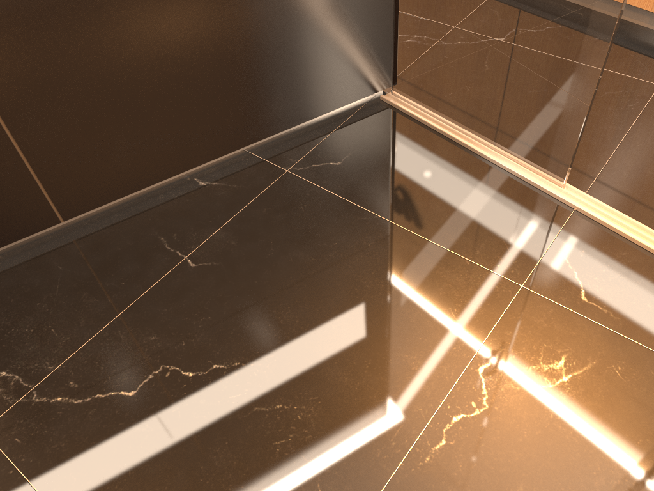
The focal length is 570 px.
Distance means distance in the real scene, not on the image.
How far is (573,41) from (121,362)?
5.55 ft

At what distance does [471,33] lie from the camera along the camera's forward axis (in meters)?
2.00

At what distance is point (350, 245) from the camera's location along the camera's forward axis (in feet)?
6.50

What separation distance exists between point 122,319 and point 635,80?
234cm

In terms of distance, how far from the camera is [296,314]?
1.81 meters

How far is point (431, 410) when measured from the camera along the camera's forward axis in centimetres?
156

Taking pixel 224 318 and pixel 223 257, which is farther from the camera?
pixel 223 257

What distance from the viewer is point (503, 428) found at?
1516 mm

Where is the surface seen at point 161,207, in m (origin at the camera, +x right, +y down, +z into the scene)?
(-0.64, -0.15, 2.18)

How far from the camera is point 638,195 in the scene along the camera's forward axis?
204 centimetres

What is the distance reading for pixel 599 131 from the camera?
2288 millimetres

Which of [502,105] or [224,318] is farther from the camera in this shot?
[502,105]

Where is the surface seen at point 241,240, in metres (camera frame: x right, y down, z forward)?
(-0.31, -0.02, 2.03)

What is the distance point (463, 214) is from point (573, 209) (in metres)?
0.39

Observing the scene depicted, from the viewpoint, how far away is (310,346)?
1.72 metres

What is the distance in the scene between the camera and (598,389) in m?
1.57

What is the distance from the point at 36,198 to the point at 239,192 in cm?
71

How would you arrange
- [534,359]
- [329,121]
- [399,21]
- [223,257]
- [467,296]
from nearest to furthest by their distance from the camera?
1. [534,359]
2. [467,296]
3. [223,257]
4. [399,21]
5. [329,121]

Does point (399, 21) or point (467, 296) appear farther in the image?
point (399, 21)

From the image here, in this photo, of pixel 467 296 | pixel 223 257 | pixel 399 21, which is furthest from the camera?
pixel 399 21

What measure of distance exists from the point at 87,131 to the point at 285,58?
0.76 metres

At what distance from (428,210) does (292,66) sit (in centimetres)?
76

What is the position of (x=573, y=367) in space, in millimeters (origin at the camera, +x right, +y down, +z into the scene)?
(705, 348, 1618)
